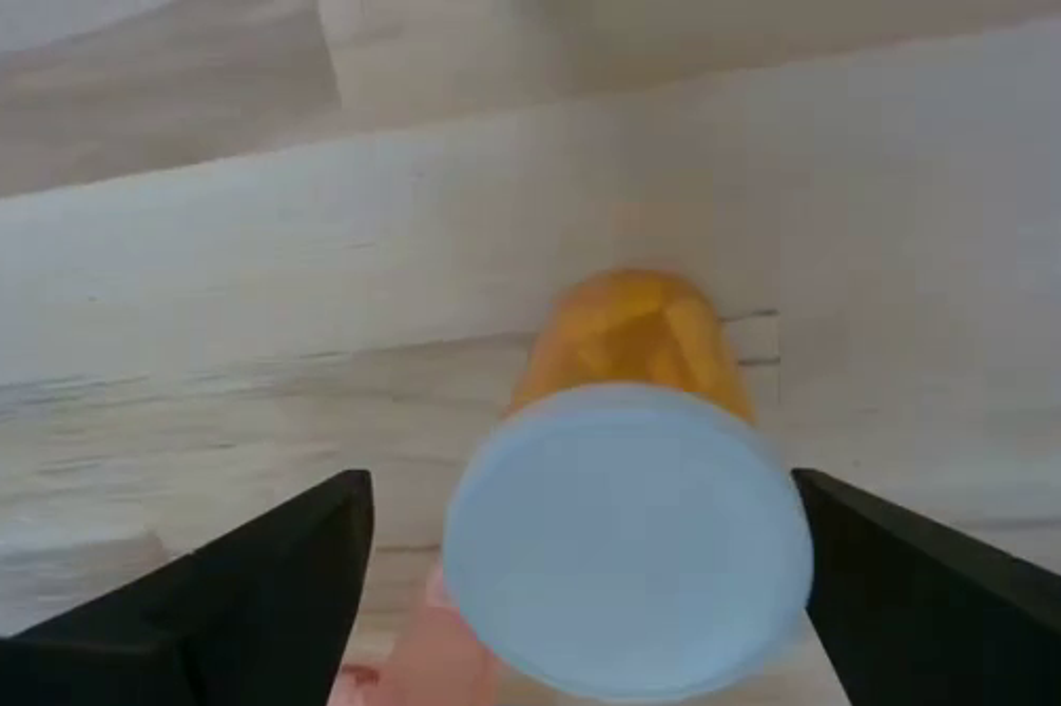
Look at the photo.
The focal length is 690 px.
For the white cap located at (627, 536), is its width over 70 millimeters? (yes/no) no
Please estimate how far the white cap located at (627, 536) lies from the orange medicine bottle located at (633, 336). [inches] 1.9 inches
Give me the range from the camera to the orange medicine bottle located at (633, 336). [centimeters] 11.7 centimeters
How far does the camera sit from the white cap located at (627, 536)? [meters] 0.077 meters
